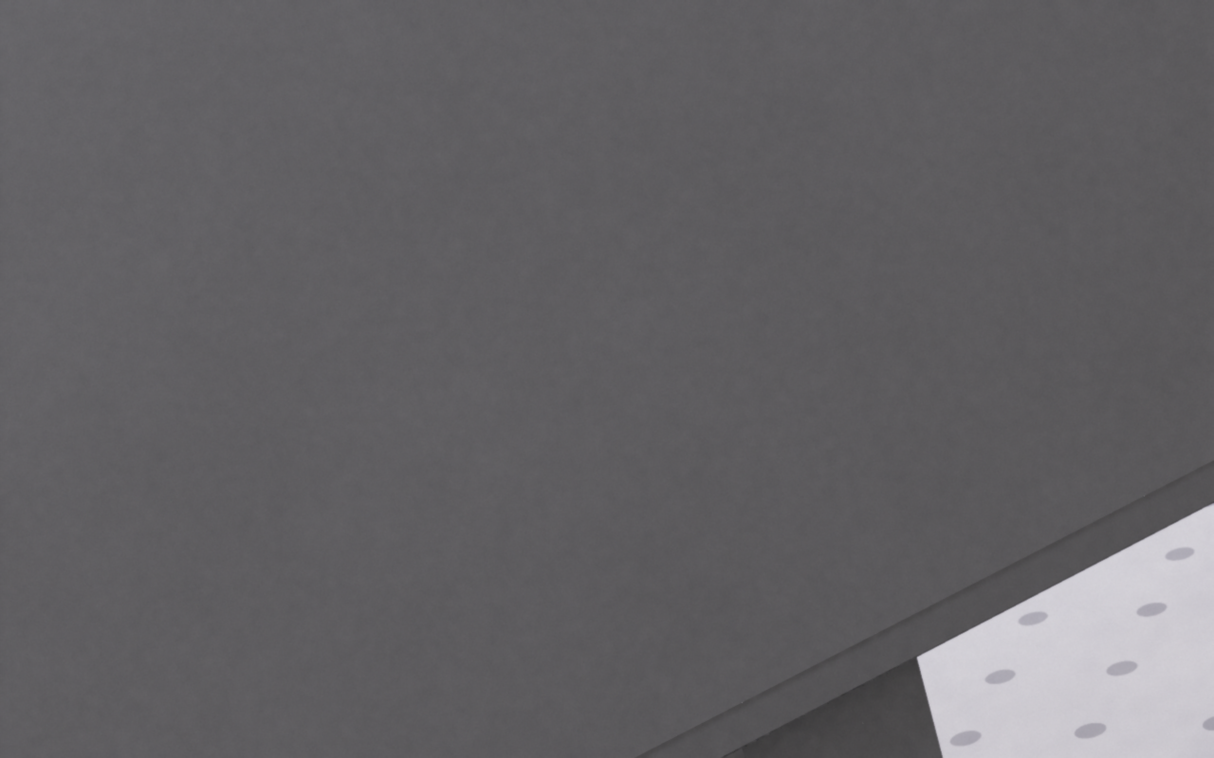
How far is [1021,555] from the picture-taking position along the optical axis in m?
0.962

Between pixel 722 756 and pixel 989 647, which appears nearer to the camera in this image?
pixel 722 756

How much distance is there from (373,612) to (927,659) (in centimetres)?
44.0

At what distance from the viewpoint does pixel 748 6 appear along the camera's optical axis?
89.3 cm

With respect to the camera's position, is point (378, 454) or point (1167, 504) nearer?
point (378, 454)

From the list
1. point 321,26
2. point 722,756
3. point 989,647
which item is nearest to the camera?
point 321,26

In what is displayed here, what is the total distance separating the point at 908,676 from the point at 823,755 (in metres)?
0.031

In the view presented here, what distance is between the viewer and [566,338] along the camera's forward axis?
0.884 metres

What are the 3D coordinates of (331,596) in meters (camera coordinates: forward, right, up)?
(0.864, -0.063, -0.050)

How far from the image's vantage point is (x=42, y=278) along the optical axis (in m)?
0.815

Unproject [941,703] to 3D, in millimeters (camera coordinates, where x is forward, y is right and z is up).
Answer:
(1242, 110, -107)

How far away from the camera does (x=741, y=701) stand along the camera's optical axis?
92.6 centimetres

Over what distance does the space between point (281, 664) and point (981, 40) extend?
23.3 centimetres

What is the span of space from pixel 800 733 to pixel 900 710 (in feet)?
0.100

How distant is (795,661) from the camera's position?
93.2cm

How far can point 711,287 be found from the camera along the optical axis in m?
0.901

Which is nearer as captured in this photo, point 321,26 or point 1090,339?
point 321,26

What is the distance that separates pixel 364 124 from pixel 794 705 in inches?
7.56

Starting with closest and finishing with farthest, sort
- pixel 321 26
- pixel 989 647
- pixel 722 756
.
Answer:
pixel 321 26 → pixel 722 756 → pixel 989 647

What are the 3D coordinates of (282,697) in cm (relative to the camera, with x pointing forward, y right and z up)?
(86.2, -7.4, -7.3)

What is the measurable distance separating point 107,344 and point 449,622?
0.366ft

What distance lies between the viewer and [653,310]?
89.4 centimetres

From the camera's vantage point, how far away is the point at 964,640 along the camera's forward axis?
1283mm
